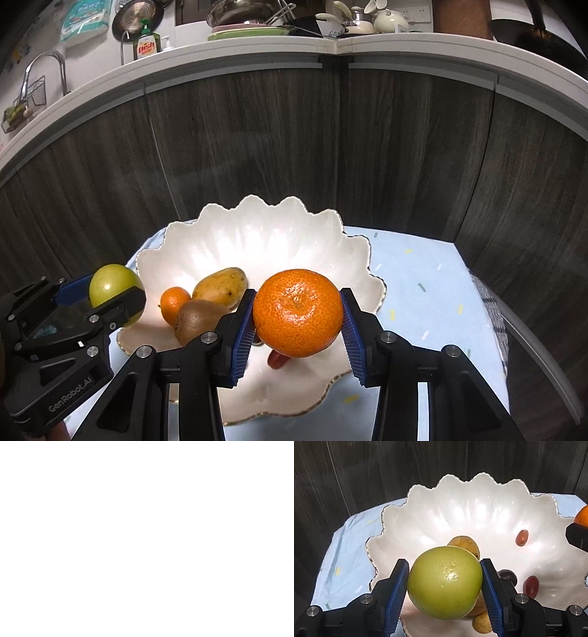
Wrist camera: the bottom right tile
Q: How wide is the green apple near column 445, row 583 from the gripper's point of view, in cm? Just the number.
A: 4.0
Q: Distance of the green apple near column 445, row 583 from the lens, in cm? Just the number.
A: 9.1
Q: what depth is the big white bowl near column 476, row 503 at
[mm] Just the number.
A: 315
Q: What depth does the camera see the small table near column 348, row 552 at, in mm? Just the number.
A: 268
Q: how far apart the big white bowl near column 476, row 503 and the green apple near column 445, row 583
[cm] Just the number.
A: 23.8
